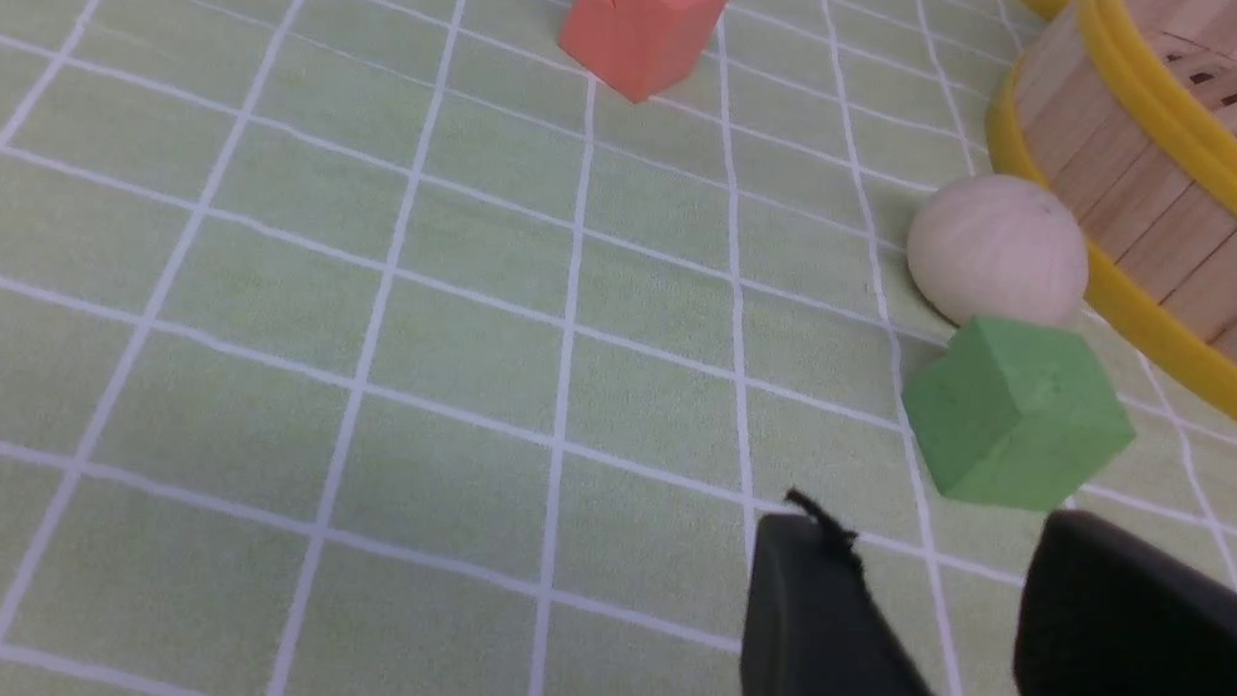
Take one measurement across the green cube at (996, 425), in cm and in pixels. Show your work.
True span ≈ 5.1 cm
Edges: (929, 470), (1098, 357)
Span in the image = √((1098 - 929)² + (470 - 357)²) = 203 px
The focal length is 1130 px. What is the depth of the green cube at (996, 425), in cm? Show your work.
Depth = focal length · true span / span in the image = 1130 · 5.1 / 203 = 28.4 cm
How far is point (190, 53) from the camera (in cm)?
31.3
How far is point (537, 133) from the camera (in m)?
0.339
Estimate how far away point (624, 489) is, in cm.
25.8
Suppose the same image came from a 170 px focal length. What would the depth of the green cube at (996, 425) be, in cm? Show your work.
Depth = focal length · true span / span in the image = 170 · 5.1 / 203 = 4.3 cm
